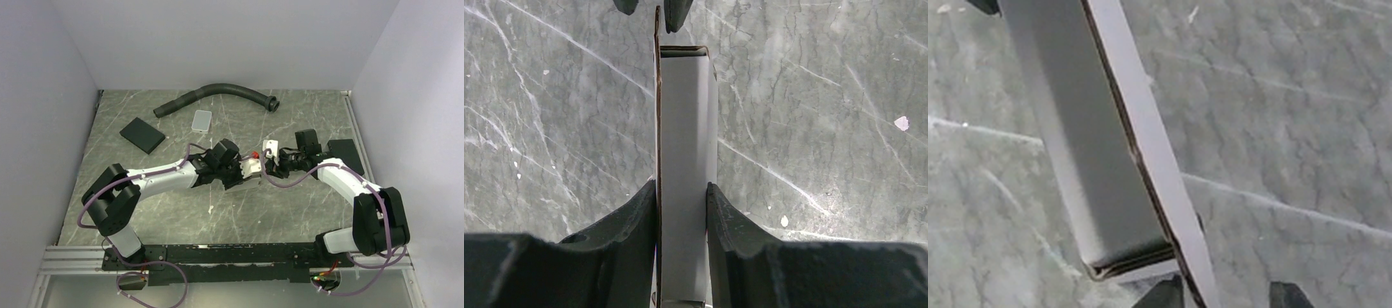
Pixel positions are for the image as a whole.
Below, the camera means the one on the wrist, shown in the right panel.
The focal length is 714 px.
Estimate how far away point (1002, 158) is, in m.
0.23
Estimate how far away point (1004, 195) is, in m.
0.23
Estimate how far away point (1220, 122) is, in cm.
24.0
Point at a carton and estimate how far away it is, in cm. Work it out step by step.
Pixel: (1087, 102)
Endpoints: (1030, 87), (1137, 52)
Apparent size = sqrt((1137 - 1030)^2 + (87 - 52)^2) = 113 px
True size: about 2.4 cm
Distance from the camera = focal length * true size / apparent size = 714 * 2.4 / 113 = 15.2 cm
